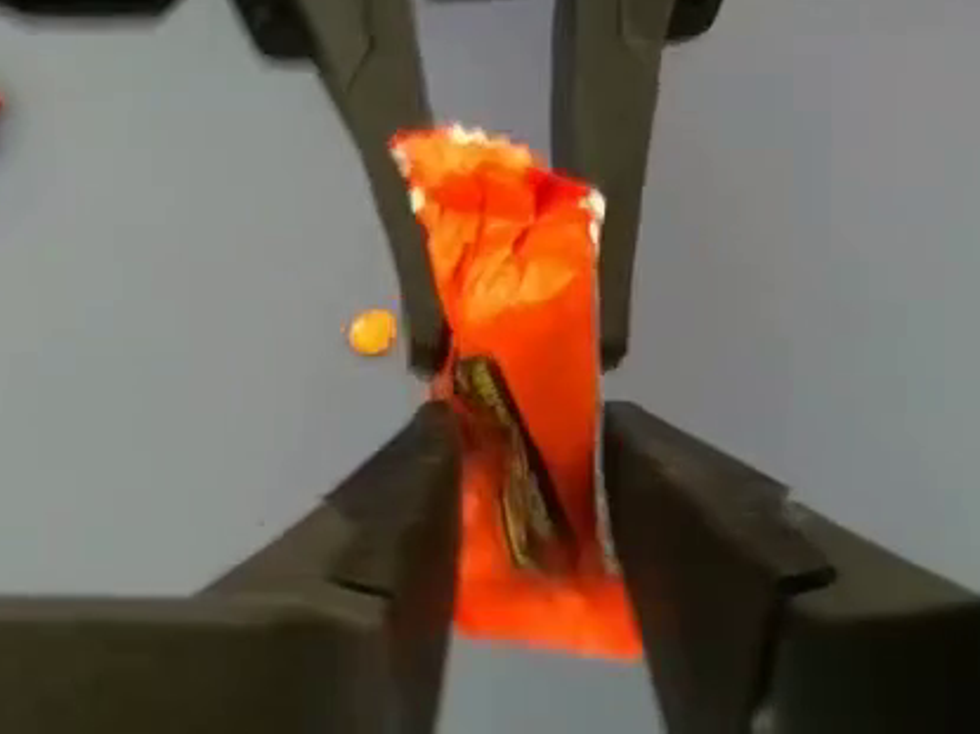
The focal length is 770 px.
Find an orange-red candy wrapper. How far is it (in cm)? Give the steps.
Position in the image: (508, 215)
Edges: (492, 140), (561, 650)
Span in the image = sqrt((561 - 492)^2 + (650 - 140)^2) = 515 px
Real span ≈ 6.8 cm
Distance from the camera = focal length * real span / span in the image = 770 * 6.8 / 515 = 10.2 cm
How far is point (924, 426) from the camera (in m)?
0.224
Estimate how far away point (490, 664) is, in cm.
20.5
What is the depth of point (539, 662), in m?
0.204
